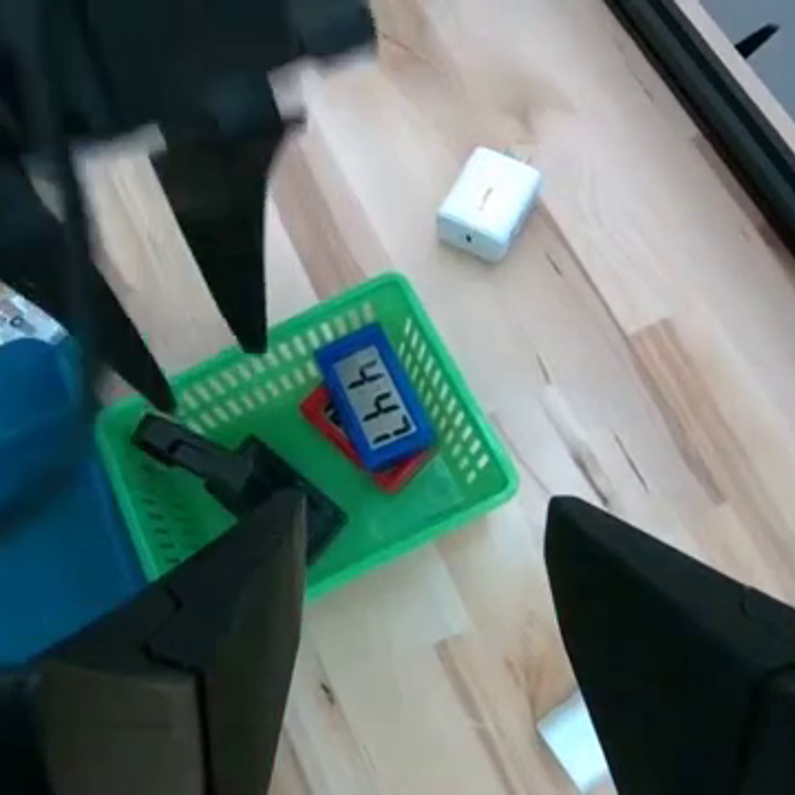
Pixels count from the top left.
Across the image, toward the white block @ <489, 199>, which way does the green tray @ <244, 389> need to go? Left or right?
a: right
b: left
a: right
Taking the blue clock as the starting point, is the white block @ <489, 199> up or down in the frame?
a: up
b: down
a: up
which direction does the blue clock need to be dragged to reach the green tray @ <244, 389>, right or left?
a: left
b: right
a: left
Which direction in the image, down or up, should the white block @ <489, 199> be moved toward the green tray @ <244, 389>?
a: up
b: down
b: down
